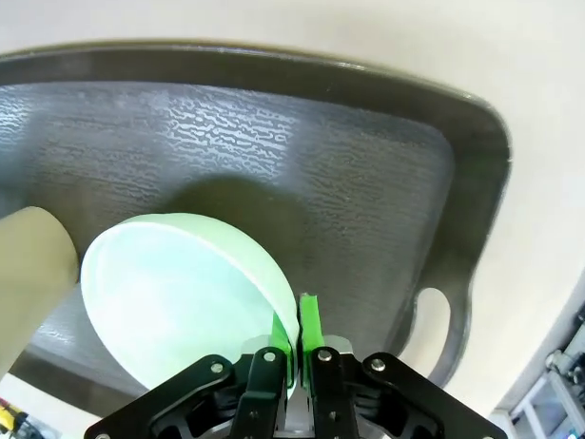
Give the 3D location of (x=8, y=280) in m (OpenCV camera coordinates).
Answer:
(-0.146, 0.030, 0.132)

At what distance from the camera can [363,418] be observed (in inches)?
3.97

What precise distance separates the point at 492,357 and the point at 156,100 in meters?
0.279

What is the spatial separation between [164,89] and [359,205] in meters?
0.114

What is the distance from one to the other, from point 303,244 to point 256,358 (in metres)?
0.087

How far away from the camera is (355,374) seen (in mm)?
101

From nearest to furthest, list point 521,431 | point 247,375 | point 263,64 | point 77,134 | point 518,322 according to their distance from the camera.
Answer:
point 247,375 → point 263,64 → point 77,134 → point 518,322 → point 521,431

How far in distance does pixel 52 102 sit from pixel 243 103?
0.116m

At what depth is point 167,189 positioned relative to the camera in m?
0.175

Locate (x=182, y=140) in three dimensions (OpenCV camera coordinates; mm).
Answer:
(-55, -40, 164)

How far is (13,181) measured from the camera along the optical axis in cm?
17.9

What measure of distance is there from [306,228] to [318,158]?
0.124 feet

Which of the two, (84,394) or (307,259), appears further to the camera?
(84,394)

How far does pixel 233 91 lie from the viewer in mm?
154

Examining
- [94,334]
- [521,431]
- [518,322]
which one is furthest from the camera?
[521,431]

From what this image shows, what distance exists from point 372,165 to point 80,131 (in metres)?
0.159

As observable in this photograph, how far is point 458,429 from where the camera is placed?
7.1 cm

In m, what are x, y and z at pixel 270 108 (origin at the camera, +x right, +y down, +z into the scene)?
(-0.010, -0.052, 0.156)

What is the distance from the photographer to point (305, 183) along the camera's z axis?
0.170 metres

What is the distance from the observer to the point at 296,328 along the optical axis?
125 millimetres

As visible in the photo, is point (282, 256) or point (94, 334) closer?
point (282, 256)

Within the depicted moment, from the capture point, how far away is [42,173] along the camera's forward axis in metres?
0.176
